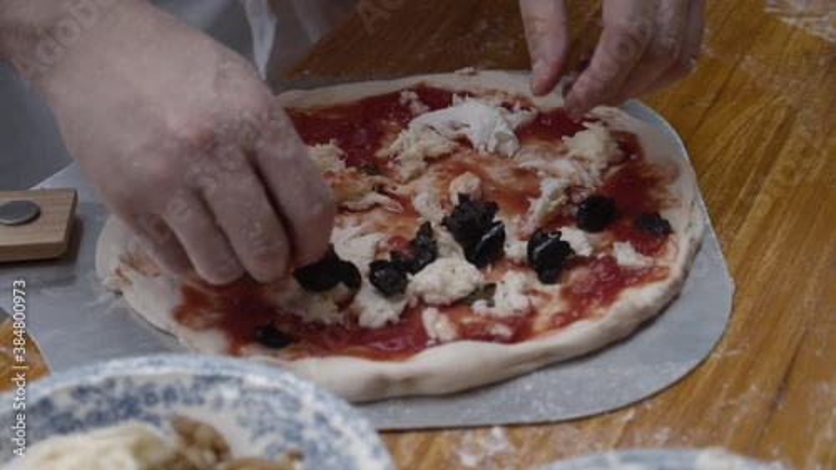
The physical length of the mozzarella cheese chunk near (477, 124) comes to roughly 0.065 m.
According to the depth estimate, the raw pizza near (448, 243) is 0.858 m from the camera.
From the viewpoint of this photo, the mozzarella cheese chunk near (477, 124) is 0.929 m away.
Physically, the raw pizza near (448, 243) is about 0.297 m in length.
